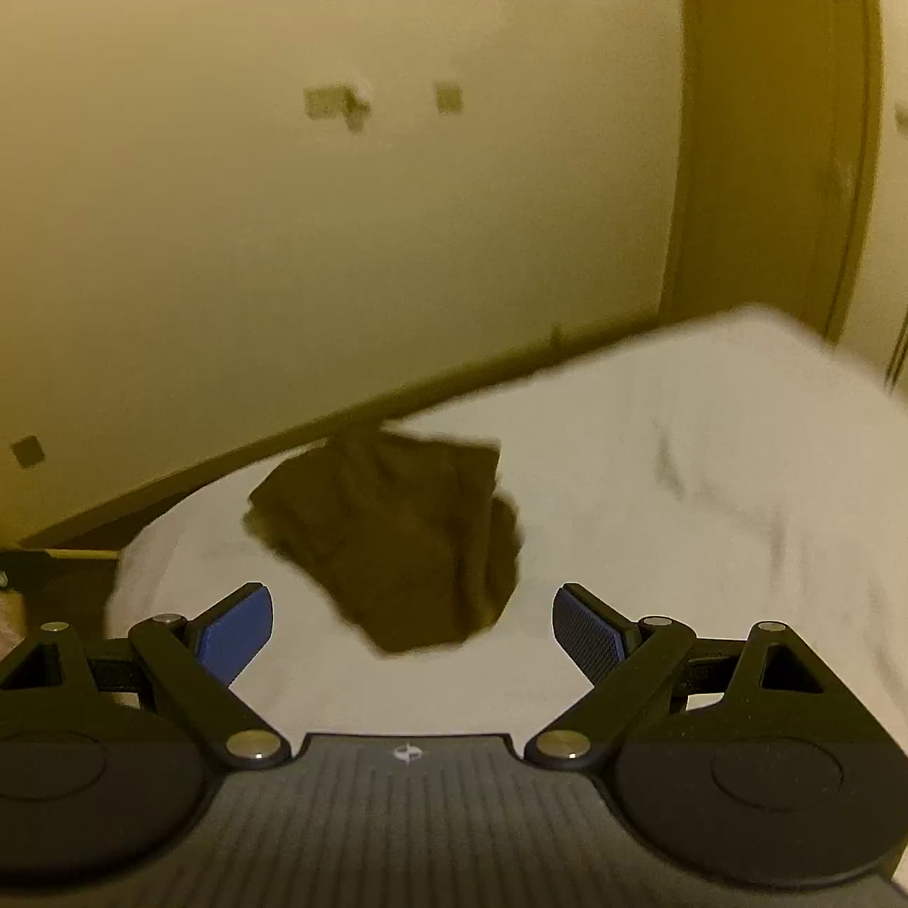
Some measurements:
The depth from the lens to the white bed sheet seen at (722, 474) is 60.7 cm.
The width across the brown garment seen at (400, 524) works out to 24.6 cm.
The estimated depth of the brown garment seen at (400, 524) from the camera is 51.7 cm.
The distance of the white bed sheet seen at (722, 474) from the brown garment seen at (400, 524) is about 43.3 cm.
